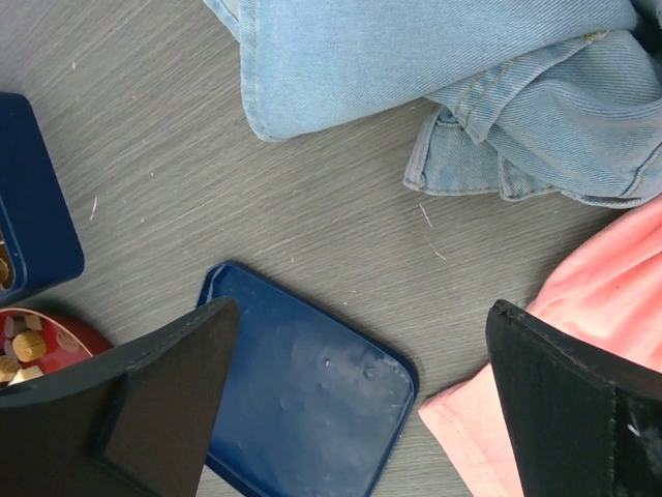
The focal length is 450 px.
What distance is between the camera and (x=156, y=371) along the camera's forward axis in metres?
0.096

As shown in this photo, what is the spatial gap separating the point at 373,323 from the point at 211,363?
19.2cm

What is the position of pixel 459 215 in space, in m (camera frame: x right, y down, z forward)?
(0.079, -0.020, 0.269)

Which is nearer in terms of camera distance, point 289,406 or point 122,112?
point 289,406

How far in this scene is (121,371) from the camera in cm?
8.8

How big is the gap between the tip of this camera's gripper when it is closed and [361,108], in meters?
0.119

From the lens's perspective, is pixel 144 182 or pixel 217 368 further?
pixel 144 182

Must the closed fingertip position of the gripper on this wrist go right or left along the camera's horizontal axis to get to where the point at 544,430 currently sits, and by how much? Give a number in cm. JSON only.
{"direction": "right", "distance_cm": 4.0}

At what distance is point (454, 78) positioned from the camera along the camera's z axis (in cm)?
18.2

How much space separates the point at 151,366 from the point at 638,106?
6.82 inches

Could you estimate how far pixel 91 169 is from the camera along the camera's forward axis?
1.369 feet

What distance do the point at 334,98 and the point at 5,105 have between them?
35.1cm

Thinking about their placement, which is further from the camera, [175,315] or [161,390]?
[175,315]

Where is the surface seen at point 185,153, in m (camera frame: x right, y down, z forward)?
(-0.113, -0.074, 0.363)

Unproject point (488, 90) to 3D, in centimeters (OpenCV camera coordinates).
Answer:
(6.4, -6.4, 17.6)

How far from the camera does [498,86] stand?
17.3 centimetres

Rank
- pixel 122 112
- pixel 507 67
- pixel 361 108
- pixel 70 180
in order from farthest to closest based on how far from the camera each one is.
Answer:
pixel 70 180, pixel 122 112, pixel 361 108, pixel 507 67

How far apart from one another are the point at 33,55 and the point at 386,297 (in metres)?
0.391

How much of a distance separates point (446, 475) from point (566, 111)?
9.85 inches

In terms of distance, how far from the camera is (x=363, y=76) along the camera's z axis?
21.5 centimetres

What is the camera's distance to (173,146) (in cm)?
36.7

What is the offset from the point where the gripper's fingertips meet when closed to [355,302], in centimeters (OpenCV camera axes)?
(0.8, 1.8, 16.4)

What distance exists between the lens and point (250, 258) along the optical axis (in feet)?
1.146

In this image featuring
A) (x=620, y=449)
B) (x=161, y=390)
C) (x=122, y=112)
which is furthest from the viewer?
(x=122, y=112)

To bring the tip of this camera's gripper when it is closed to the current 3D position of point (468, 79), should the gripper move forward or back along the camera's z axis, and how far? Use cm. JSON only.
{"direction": "forward", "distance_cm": 3.3}

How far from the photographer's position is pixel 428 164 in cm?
24.2

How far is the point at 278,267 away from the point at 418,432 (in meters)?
0.155
